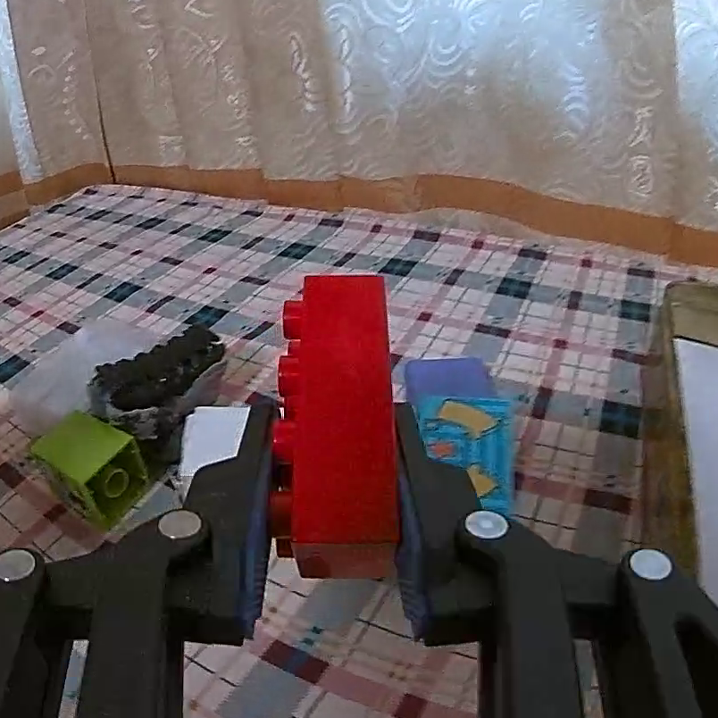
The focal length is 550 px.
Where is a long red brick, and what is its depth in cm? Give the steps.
Position in the image: (340, 422)
Edges: (276, 429), (395, 425)
Size in the image = √((395 - 276)² + (429 - 425)²) = 119 px
Physical size ≈ 2.3 cm
Depth = focal length · physical size / size in the image = 550 · 2.3 / 119 = 10.6 cm
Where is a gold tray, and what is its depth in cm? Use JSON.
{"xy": [673, 422], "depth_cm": 16.8}
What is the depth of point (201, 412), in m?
0.227
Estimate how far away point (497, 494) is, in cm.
17.1
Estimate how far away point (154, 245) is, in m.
0.458
